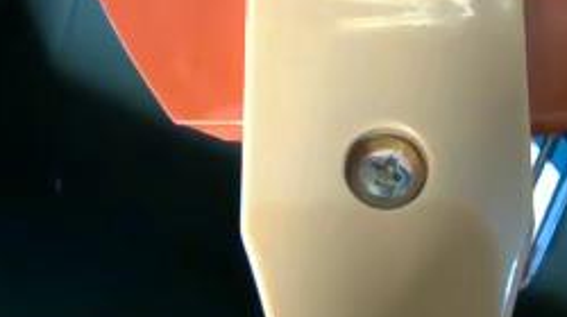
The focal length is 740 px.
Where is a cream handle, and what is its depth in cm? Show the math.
Position in the image: (382, 57)
Opposite edges: (261, 295), (513, 295)
Size in pixels = 513 - 261 = 252 px
Actual size: about 2.6 cm
Depth = focal length * actual size / size in pixels = 740 * 2.6 / 252 = 7.6 cm
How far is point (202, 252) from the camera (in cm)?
23.0
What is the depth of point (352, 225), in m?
0.074
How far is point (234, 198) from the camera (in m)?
0.224
